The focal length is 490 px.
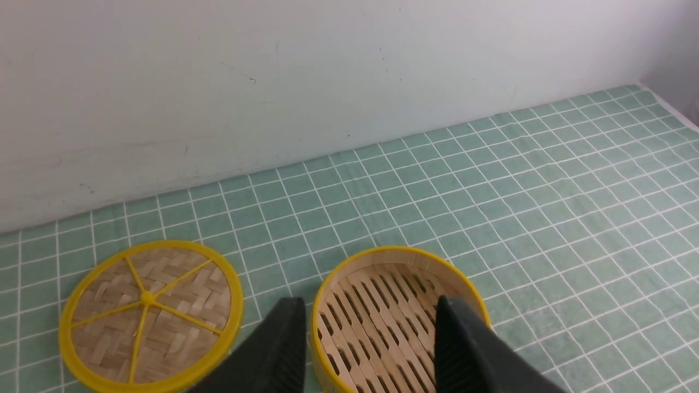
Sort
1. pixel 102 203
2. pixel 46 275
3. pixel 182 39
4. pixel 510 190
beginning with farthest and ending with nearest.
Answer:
pixel 510 190 > pixel 102 203 > pixel 46 275 > pixel 182 39

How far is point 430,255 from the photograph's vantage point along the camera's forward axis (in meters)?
0.672

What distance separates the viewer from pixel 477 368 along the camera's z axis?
3.30 inches

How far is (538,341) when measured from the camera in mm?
669

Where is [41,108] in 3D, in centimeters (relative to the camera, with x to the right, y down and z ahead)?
(-39.2, -11.8, 62.5)

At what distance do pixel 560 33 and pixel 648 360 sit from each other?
1.817ft

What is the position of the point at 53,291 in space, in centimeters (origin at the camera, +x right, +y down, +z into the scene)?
(-40.9, 12.2, 67.8)

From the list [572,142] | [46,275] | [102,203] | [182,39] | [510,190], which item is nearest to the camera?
[182,39]

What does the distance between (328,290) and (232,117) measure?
302 mm

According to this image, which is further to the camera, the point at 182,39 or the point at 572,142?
the point at 572,142

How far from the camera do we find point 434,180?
2.808 ft

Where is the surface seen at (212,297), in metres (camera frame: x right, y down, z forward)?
(-0.187, 0.127, 0.659)

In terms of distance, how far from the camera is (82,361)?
598 mm

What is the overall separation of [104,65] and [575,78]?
84.9 centimetres

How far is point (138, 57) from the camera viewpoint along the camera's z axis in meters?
0.623

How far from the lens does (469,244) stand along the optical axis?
2.524ft

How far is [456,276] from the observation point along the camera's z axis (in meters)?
0.660

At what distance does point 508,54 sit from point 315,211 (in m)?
0.438

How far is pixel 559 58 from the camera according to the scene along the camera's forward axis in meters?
0.927

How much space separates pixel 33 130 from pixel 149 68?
0.564 feet

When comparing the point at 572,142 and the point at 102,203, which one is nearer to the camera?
the point at 102,203

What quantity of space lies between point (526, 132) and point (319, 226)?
459 mm

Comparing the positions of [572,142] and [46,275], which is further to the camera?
[572,142]
